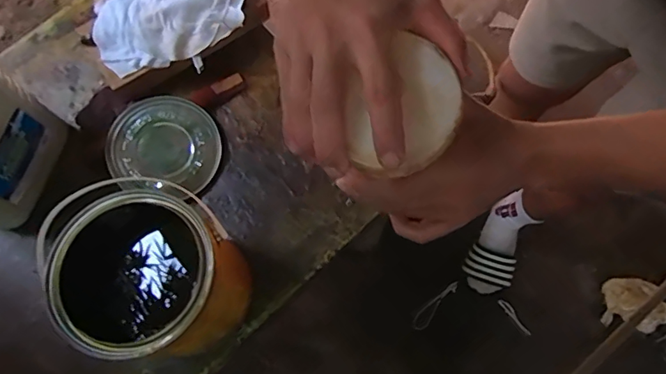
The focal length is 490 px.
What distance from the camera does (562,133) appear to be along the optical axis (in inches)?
14.61

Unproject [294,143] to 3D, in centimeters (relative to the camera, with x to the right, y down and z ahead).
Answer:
(-2.5, -2.9, 32.2)

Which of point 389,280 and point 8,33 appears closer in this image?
point 389,280

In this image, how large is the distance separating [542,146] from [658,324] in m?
1.026

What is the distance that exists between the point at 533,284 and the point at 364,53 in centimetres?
106.8

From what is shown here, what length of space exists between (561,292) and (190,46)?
1001mm

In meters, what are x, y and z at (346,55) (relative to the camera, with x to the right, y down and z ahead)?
(0.008, -0.079, 0.292)

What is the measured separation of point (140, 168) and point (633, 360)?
3.715ft

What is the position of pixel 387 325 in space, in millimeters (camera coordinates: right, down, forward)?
(129, 327, 1158)

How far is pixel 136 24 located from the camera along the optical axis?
0.709m

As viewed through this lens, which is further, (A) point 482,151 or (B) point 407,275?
(B) point 407,275

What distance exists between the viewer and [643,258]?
116.3 centimetres

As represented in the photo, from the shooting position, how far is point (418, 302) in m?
1.169

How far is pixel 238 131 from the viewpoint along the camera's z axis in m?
0.747

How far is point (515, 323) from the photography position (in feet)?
3.767

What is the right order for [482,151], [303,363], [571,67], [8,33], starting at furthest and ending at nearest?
[8,33] > [303,363] > [571,67] > [482,151]

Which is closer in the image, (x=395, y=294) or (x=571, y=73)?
(x=571, y=73)

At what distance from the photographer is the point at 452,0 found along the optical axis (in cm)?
143.4

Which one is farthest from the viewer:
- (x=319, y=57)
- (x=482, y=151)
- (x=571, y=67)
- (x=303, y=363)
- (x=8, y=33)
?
(x=8, y=33)

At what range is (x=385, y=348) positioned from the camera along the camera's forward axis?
114.9 centimetres

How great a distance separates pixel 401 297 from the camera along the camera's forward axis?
3.831 ft

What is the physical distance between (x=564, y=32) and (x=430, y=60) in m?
0.396

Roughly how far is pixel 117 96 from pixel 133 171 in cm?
14.1
